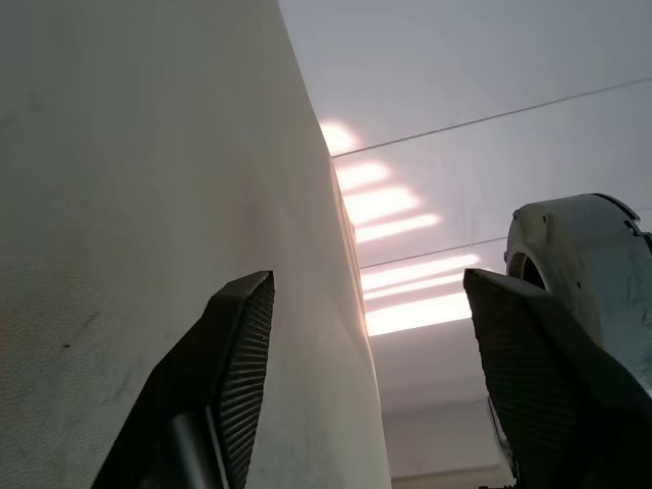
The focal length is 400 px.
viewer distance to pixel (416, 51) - 79.0 cm
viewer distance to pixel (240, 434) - 7.1 cm
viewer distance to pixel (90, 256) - 13.0 cm
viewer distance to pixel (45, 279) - 11.1 cm
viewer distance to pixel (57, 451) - 10.2 cm
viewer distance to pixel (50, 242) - 11.6 cm
